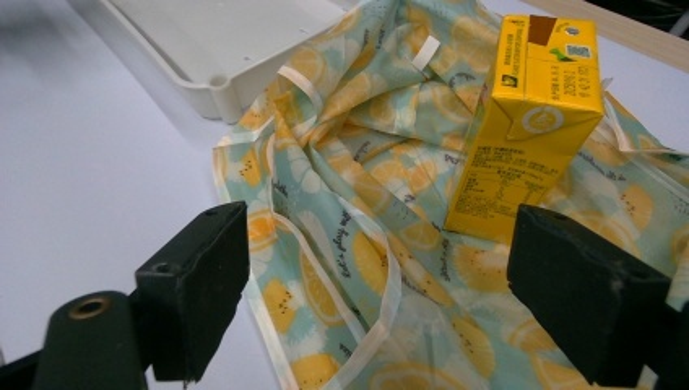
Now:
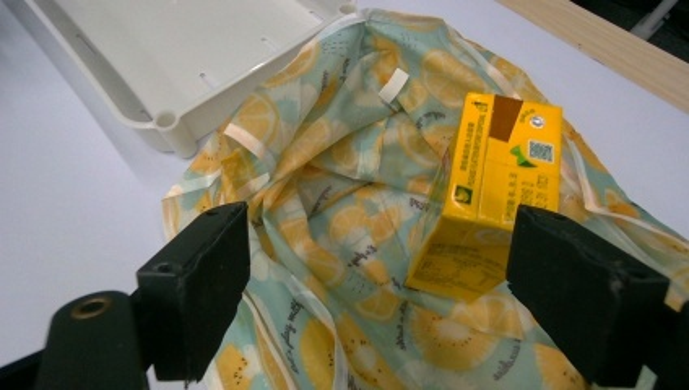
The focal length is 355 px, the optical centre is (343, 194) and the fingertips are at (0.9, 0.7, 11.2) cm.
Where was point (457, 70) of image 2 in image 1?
[485, 33]
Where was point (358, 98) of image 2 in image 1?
[394, 60]
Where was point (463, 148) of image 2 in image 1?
[505, 51]
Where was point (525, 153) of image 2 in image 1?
[564, 52]
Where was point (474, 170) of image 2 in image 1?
[517, 65]
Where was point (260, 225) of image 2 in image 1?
[309, 153]
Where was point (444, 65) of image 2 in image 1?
[473, 29]
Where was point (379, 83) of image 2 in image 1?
[412, 53]
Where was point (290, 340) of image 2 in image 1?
[342, 243]
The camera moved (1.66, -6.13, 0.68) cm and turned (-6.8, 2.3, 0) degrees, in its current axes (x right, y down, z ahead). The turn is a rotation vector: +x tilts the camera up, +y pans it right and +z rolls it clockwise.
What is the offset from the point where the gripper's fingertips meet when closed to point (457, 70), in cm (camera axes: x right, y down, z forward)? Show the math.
In image 1: (485, 33)
Lens distortion: small
Without the rotation = (485, 33) rotated by (6.8, -2.3, 0) degrees = (477, -18)
Parallax in y = -18 - 70 = -88 px
Pixels from centre = -18 - 194 = -212 px
Depth = (focal length * move down - pixels from centre * move ahead) / parallax = (355 * (-6.13) - (-212) * 0.68) / (-88) = (-2176.15 - (-144.16)) / (-88) = -2031.99 / (-88) = 23.1 cm
Right of the camera = (x - centre x) * depth / focal length = (457 - 343) * 23.1 / 355 = 7.4 cm
Down from the camera = (y - centre y) * depth / focal length = (70 - 194) * 23.1 / 355 = -8.1 cm
From the fingertips = (right, down, depth) - fingertips = (7.4, -8.1, 23.1) - (0.9, 0.7, 11.2) = (6.5, -8.8, 11.9) cm
Between the fingers? no
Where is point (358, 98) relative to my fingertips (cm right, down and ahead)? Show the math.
In image 1: (394, 60)
Lens distortion: small
Without the rotation = (394, 60) rotated by (6.8, -2.3, 0) degrees = (382, 10)
Parallax in y = 10 - 98 = -88 px
Pixels from centre = 10 - 194 = -184 px
Depth = (focal length * move down - pixels from centre * move ahead) / parallax = (355 * (-6.13) - (-184) * 0.68) / (-88) = (-2176.15 - (-125.12)) / (-88) = -2051.03 / (-88) = 23.3 cm
Right of the camera = (x - centre x) * depth / focal length = (358 - 343) * 23.3 / 355 = 1.0 cm
Down from the camera = (y - centre y) * depth / focal length = (98 - 194) * 23.3 / 355 = -6.3 cm
From the fingertips = (right, down, depth) - fingertips = (1.0, -6.3, 23.3) - (0.9, 0.7, 11.2) = (0.1, -7.0, 12.1) cm
Between the fingers? no
